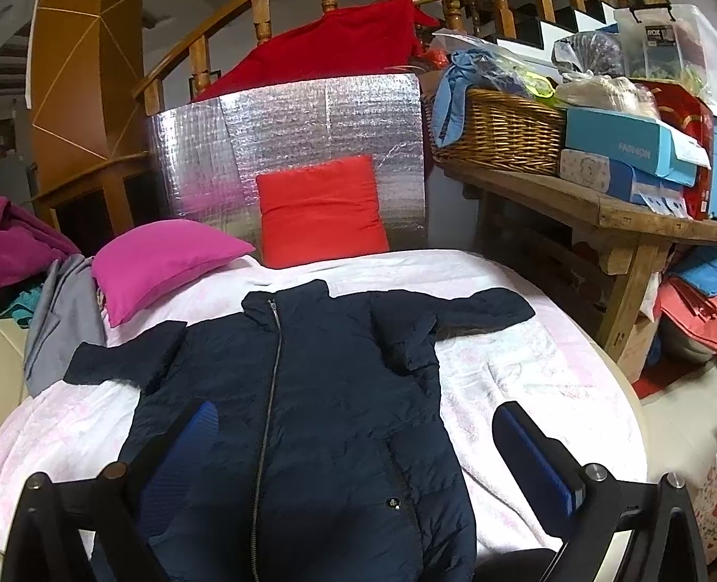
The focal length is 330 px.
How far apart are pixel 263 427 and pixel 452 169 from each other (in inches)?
35.07

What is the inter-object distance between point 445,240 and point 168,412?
1139 mm

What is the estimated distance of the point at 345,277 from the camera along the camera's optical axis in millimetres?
828

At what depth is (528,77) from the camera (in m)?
0.619

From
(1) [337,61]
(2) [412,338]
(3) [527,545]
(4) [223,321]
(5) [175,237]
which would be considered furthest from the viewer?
(1) [337,61]

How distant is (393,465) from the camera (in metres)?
0.325

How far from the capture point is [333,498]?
0.294 meters

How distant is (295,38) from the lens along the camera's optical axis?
34.64 inches

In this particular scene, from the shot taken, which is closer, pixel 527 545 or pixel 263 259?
pixel 527 545

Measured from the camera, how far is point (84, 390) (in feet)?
1.577

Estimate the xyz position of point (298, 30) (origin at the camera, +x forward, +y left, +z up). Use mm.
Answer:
(876, 203, 919)

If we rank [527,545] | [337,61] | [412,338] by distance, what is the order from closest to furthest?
[527,545] → [412,338] → [337,61]

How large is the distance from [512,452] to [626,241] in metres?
0.641

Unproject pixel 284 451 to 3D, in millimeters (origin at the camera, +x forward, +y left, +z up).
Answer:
(353, 87, -191)

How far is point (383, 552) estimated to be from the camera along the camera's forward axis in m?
0.229

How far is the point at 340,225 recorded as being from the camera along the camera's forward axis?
1008 mm

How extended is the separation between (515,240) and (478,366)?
32.47 inches

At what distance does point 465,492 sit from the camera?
0.272 metres

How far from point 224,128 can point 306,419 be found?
1019mm

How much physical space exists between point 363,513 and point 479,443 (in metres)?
0.172

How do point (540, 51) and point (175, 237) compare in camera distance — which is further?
point (540, 51)

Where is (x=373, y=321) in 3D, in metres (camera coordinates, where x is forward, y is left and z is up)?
(0.571, -0.026, -0.052)

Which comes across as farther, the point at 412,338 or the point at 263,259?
the point at 263,259
